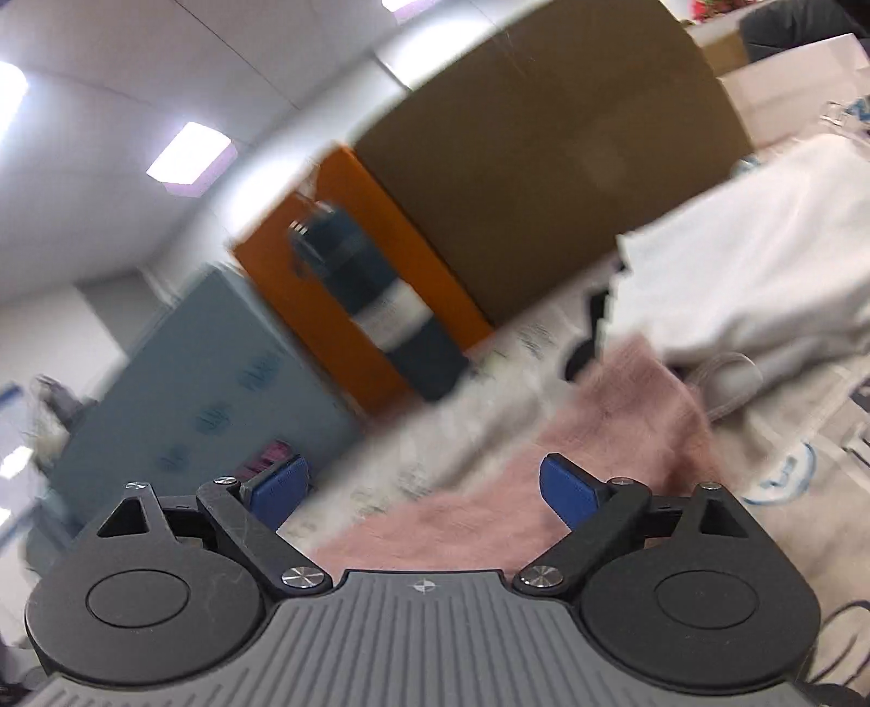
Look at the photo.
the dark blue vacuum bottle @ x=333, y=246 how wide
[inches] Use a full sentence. A gripper closing on the dark blue vacuum bottle @ x=333, y=246 needs an opening of about 2.5 inches.
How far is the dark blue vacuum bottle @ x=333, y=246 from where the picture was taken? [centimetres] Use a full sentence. Measured from the camera, the dark blue vacuum bottle @ x=333, y=246 is 36.5 centimetres away.
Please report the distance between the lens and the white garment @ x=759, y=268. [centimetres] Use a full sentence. In camera coordinates, the white garment @ x=759, y=268 has a depth of 16.1 centimetres.
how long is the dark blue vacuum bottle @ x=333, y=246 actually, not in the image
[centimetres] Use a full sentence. Along its longest axis, the dark blue vacuum bottle @ x=333, y=246 measures 22.0 centimetres.
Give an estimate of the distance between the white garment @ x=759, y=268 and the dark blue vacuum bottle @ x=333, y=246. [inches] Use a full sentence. The distance of the white garment @ x=759, y=268 from the dark blue vacuum bottle @ x=333, y=246 is about 13.5 inches.
